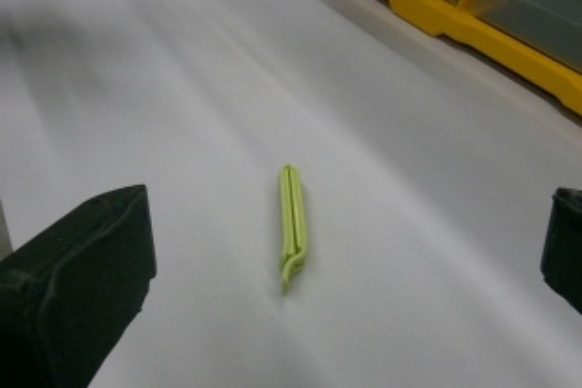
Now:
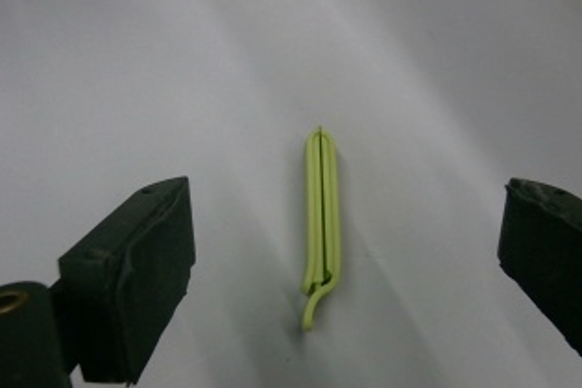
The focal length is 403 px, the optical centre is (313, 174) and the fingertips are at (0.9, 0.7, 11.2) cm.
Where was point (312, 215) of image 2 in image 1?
[285, 214]
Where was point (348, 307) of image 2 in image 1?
[318, 279]
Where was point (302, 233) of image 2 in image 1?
[278, 230]
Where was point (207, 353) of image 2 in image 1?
[198, 322]
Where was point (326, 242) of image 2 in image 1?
[296, 229]
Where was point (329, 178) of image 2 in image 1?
[296, 190]
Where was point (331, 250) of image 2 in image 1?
[300, 233]
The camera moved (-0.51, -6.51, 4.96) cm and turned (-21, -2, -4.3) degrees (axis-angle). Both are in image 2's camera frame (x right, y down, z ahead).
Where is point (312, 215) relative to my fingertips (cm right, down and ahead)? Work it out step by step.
Same point in image 1: (285, 214)
Lens distortion: small
With the camera's turn undone = (285, 214) rotated by (21, 2, 4.3) degrees = (301, 62)
Parallax in y = 62 - 215 = -153 px
Pixels from centre = 62 - 174 = -112 px
Depth = (focal length * move down - pixels from centre * move ahead) / parallax = (403 * (-6.51) - (-112) * 4.96) / (-153) = (-2623.53 - (-555.52)) / (-153) = -2068.01 / (-153) = 13.5 cm
Right of the camera = (x - centre x) * depth / focal length = (312 - 313) * 13.5 / 403 = 0.0 cm
Down from the camera = (y - centre y) * depth / focal length = (215 - 174) * 13.5 / 403 = 1.4 cm
Offset = (right, down, depth) - fingertips = (0.0, 1.4, 13.5) - (0.9, 0.7, 11.2) = (-0.9, 0.7, 2.3) cm
Between the fingers? no
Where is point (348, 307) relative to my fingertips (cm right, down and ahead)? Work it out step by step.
Same point in image 1: (318, 279)
Lens distortion: small
With the camera's turn undone = (318, 279) rotated by (21, 2, 4.3) degrees = (330, 130)
Parallax in y = 130 - 307 = -177 px
Pixels from centre = 130 - 174 = -44 px
Depth = (focal length * move down - pixels from centre * move ahead) / parallax = (403 * (-6.51) - (-44) * 4.96) / (-177) = (-2623.53 - (-218.24)) / (-177) = -2405.29 / (-177) = 13.6 cm
Right of the camera = (x - centre x) * depth / focal length = (348 - 313) * 13.6 / 403 = 1.2 cm
Down from the camera = (y - centre y) * depth / focal length = (307 - 174) * 13.6 / 403 = 4.5 cm
Offset = (right, down, depth) - fingertips = (1.2, 4.5, 13.6) - (0.9, 0.7, 11.2) = (0.3, 3.8, 2.4) cm
Between the fingers? no
